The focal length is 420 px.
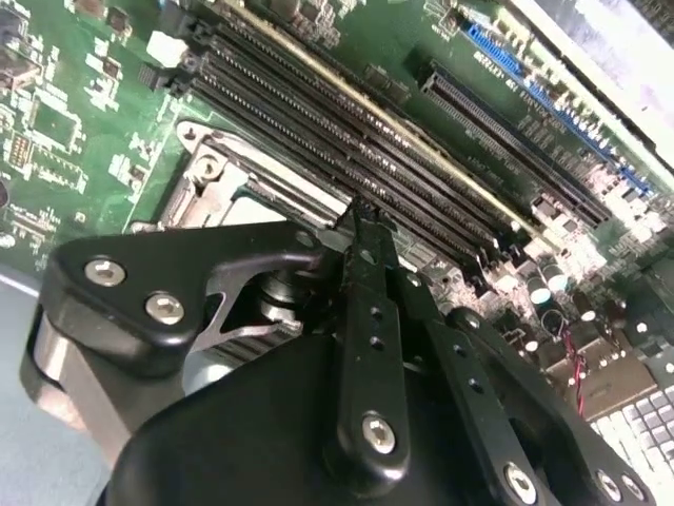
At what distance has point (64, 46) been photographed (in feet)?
0.469

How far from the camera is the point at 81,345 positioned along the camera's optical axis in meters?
0.068

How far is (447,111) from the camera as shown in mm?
140

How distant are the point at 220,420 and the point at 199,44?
116 mm

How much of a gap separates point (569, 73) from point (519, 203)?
3.95 inches

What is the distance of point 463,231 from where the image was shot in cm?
17.0

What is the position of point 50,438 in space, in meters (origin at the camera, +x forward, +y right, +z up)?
(0.172, -0.119, -0.078)

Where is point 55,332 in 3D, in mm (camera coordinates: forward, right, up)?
(69, -46, -14)

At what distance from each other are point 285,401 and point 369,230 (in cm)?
7.8

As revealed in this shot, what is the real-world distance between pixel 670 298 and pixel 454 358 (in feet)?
0.456

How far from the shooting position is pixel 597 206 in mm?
154

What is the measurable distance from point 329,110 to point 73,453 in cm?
17.4

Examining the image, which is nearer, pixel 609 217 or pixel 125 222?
pixel 609 217

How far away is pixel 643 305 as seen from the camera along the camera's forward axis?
0.189 meters

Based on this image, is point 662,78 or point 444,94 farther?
point 444,94

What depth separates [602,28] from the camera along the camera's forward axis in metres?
0.069

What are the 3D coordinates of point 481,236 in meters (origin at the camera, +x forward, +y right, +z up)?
(0.175, 0.062, 0.006)

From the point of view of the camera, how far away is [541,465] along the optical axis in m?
0.086

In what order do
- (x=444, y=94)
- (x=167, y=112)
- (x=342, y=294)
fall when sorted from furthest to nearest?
(x=167, y=112) → (x=444, y=94) → (x=342, y=294)

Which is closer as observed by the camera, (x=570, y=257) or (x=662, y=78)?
(x=662, y=78)

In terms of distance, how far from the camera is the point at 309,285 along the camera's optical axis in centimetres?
11.0

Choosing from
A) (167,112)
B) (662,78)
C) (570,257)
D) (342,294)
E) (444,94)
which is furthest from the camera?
(570,257)

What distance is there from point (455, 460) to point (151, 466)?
0.048m
